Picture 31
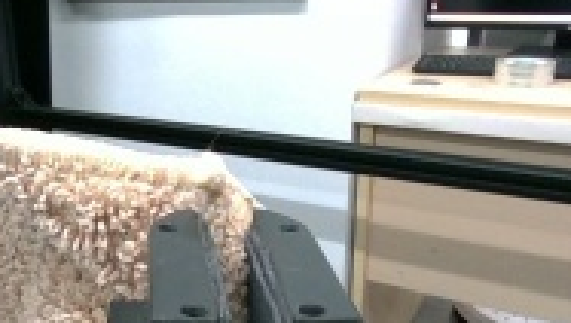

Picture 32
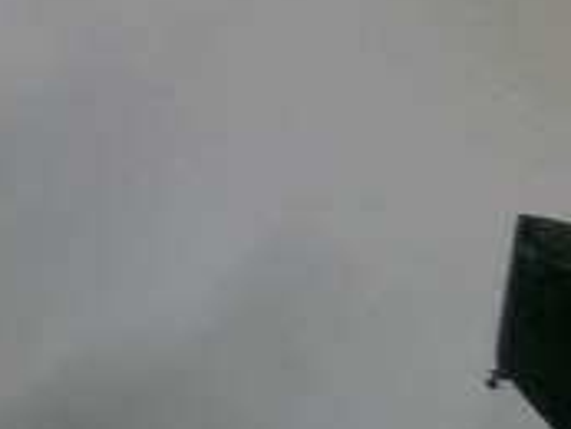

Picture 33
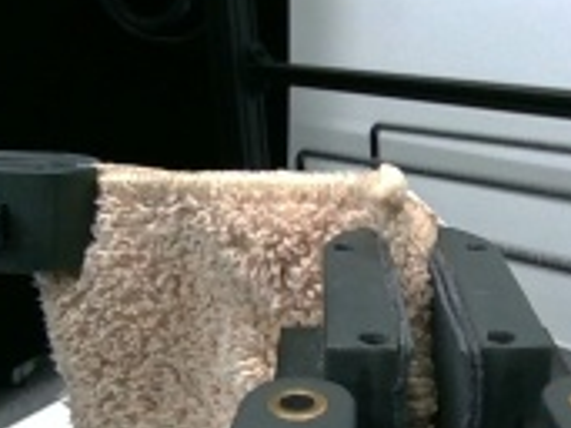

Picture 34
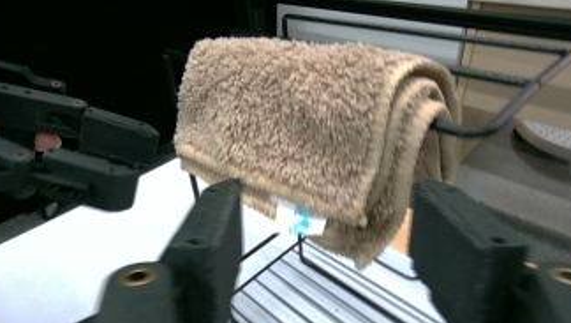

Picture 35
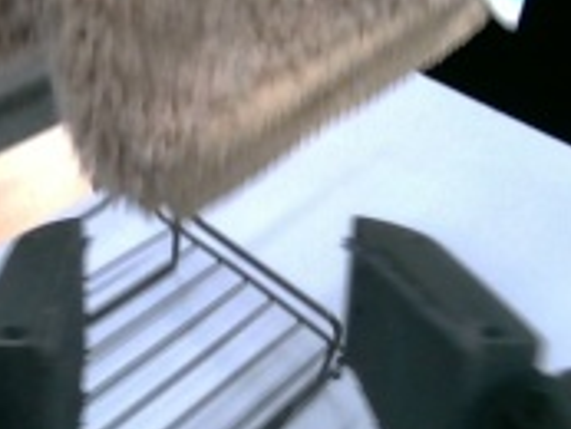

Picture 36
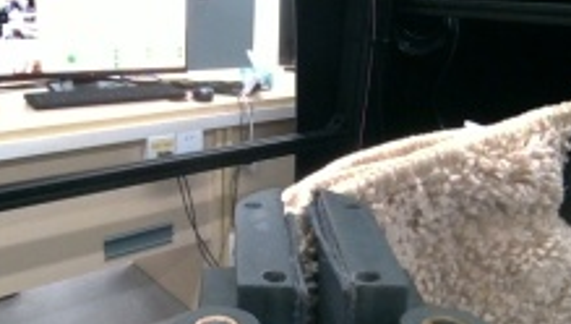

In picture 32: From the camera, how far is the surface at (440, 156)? ~0.19 m
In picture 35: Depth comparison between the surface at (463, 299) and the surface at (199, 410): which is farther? the surface at (199, 410)
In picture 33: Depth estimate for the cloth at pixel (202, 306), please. ~0.14 m
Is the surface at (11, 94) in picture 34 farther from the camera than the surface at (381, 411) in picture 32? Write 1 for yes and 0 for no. 1
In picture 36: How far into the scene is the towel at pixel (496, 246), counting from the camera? ~0.15 m
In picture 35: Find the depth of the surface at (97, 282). ~0.39 m
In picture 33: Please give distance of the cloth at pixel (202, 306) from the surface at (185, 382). ~0.02 m
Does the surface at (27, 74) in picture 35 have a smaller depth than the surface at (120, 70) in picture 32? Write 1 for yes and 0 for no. 0
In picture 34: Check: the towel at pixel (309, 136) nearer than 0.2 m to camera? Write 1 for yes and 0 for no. 1
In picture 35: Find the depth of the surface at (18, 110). ~1.51 m
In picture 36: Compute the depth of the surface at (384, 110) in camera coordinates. ~1.49 m
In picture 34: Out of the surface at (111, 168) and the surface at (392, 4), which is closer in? the surface at (111, 168)
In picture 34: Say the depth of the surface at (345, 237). ~0.13 m
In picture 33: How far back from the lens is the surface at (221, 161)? ~1.67 m
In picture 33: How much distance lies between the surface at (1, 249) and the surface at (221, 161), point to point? ~1.51 m
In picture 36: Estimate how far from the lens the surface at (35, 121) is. ~1.31 m
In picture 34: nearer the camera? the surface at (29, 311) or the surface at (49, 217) the surface at (29, 311)
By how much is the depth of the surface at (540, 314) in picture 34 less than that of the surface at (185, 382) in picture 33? 0.09 m
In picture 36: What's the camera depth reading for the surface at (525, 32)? ~1.27 m
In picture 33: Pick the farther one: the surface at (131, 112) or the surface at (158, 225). the surface at (131, 112)
